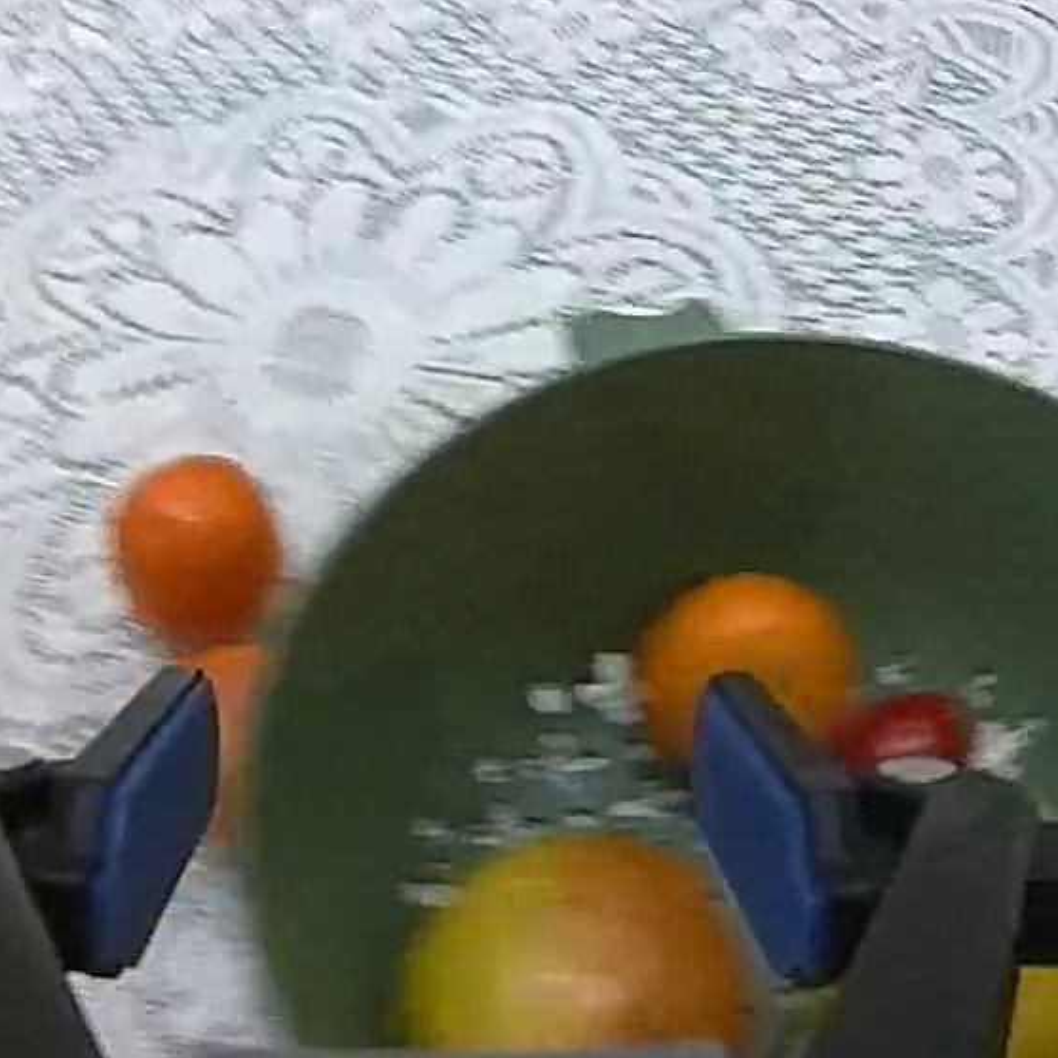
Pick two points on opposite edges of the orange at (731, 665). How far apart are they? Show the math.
Real size ≈ 4.7 cm
Edge pixels: (635, 679), (855, 649)
Size in the image = √((855 − 635)² + (679 − 649)²) = 222 px
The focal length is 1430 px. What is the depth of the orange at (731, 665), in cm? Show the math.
Distance from the camera = focal length × real size ÷ size in the image = 1430 × 4.7 ÷ 222 = 30.3 cm
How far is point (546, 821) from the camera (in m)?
0.30
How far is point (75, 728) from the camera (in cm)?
32.4
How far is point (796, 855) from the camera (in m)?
0.10
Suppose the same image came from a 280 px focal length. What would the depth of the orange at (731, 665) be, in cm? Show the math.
Distance from the camera = focal length × real size ÷ size in the image = 280 × 4.7 ÷ 222 = 5.9 cm
